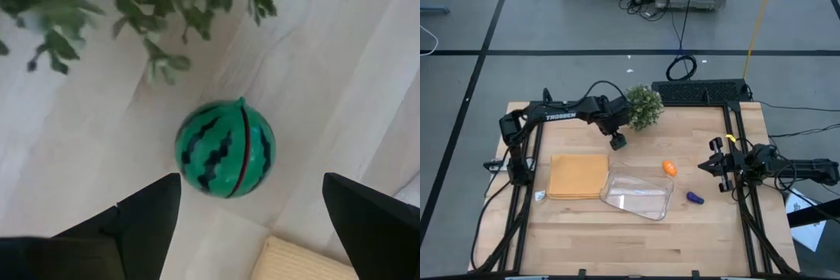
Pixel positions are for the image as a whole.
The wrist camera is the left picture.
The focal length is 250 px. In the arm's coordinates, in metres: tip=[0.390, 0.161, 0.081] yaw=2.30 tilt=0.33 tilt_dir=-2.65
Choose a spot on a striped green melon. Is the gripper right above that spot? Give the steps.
Striped green melon: pixel (225, 148)
Spot straight below the gripper: (245, 175)
Gap right in the picture ≈ -0.011 m
Gap up in the picture ≈ 0.015 m
Picture right, in the arm's axes = (cos(yaw), sin(yaw)) = (cos(2.30), sin(2.30)) = (-0.666, 0.746)
Picture up, in the arm's axes = (-sin(yaw), cos(yaw)) = (-0.746, -0.666)
Move = gap right * picture right + gap up * picture up = -0.011 * (-0.666, 0.746) + 0.015 * (-0.746, -0.666) = (-0.004, -0.018) m
Target = tip + move = (0.390, 0.161) + (-0.004, -0.018) = (0.386, 0.143) m
Length of the move = sqrt((-0.004)^2 + (-0.018)^2) = 0.018 m
Lined up (within 0.02 m)? 0.018 < 0.02, so yes
